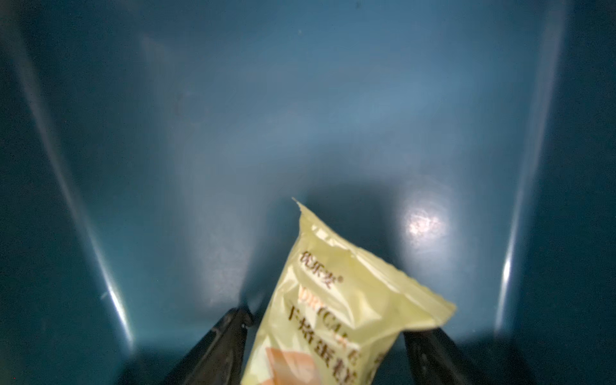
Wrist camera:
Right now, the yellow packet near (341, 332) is 3.8 centimeters from the gripper tips.
